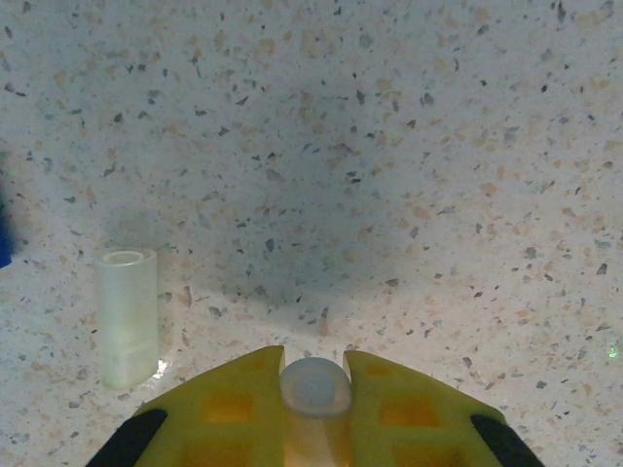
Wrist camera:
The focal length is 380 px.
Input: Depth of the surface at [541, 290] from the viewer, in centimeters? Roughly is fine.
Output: Roughly 11 cm from the viewpoint.
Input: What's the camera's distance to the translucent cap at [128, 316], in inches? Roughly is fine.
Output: That's 4 in.
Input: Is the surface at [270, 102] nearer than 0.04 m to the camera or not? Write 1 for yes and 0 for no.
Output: 0
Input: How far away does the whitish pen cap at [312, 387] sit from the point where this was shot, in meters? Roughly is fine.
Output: Close to 0.07 m.
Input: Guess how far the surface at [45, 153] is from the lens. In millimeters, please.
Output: Estimated at 97 mm.
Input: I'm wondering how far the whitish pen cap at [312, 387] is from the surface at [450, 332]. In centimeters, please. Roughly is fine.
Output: approx 6 cm
